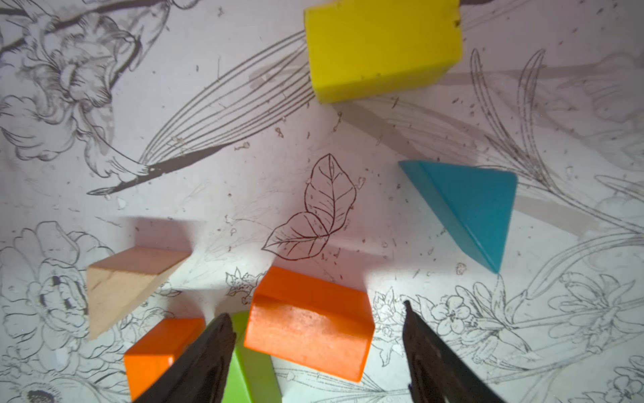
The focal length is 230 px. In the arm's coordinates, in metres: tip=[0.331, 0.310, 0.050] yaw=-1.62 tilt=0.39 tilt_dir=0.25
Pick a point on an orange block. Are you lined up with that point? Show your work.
Orange block: pixel (311, 324)
Where the gripper would land: (320, 309)
Offset right in the image: about -0.005 m
Offset up in the image: about -0.006 m
Image right, in the arm's axes = (cos(yaw), sin(yaw)) = (cos(-1.62), sin(-1.62)) = (-0.049, -0.999)
Image up, in the arm's axes = (-sin(yaw), cos(yaw)) = (0.999, -0.049)
Move = offset right * image right + offset up * image up = -0.005 * (-0.049, -0.999) + (-0.006) * (0.999, -0.049) = (-0.006, 0.005) m
Goal = tip + move = (0.331, 0.310) + (-0.006, 0.005) = (0.325, 0.315) m
Length of the move = sqrt((-0.006)^2 + 0.005^2) = 0.008 m
Lined up (within 0.02 m)? 0.008 < 0.02, so yes
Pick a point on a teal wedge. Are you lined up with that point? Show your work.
Teal wedge: pixel (467, 205)
Where the gripper would land: (320, 309)
Offset right in the image: about 0.062 m
Offset up in the image: about 0.048 m
Image right, in the arm's axes = (cos(yaw), sin(yaw)) = (cos(-1.62), sin(-1.62)) = (-0.049, -0.999)
Image up, in the arm's axes = (-sin(yaw), cos(yaw)) = (0.999, -0.049)
Move = offset right * image right + offset up * image up = 0.062 * (-0.049, -0.999) + 0.048 * (0.999, -0.049) = (0.045, -0.064) m
Goal = tip + move = (0.331, 0.310) + (0.045, -0.064) = (0.376, 0.246) m
Length of the move = sqrt(0.045^2 + (-0.064)^2) = 0.078 m
Lined up (within 0.02 m)? 0.078 >= 0.02, so no
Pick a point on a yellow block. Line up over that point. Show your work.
Yellow block: pixel (379, 46)
Where the gripper would land: (320, 309)
Offset right in the image: about 0.024 m
Offset up in the image: about 0.107 m
Image right, in the arm's axes = (cos(yaw), sin(yaw)) = (cos(-1.62), sin(-1.62)) = (-0.049, -0.999)
Image up, in the arm's axes = (-sin(yaw), cos(yaw)) = (0.999, -0.049)
Move = offset right * image right + offset up * image up = 0.024 * (-0.049, -0.999) + 0.107 * (0.999, -0.049) = (0.106, -0.029) m
Goal = tip + move = (0.331, 0.310) + (0.106, -0.029) = (0.437, 0.281) m
Length of the move = sqrt(0.106^2 + (-0.029)^2) = 0.110 m
Lined up already (within 0.02 m)? 0.110 >= 0.02, so no
